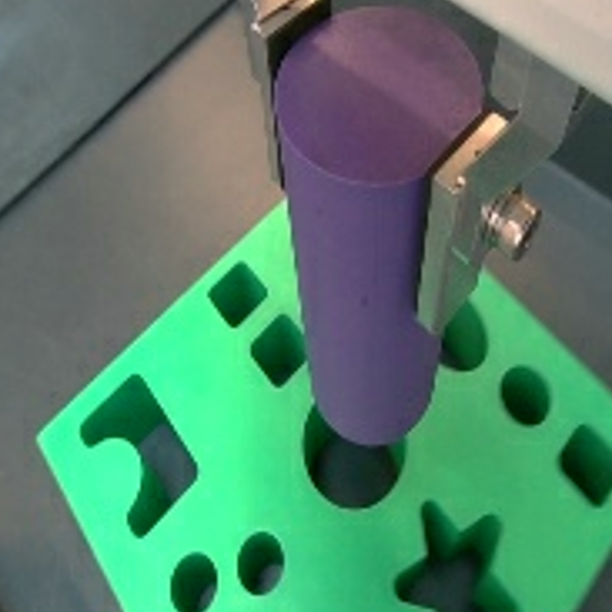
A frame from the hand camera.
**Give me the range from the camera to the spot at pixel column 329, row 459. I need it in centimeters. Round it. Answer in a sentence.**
Measured from the camera, the spot at pixel column 329, row 459 is 31 cm away.

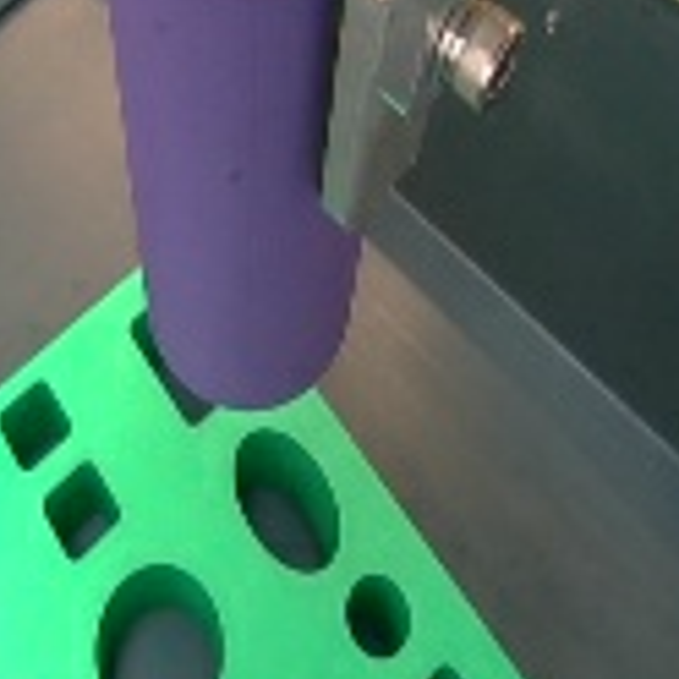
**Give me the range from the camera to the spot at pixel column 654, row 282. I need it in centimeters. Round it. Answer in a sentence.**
Measured from the camera, the spot at pixel column 654, row 282 is 44 cm away.

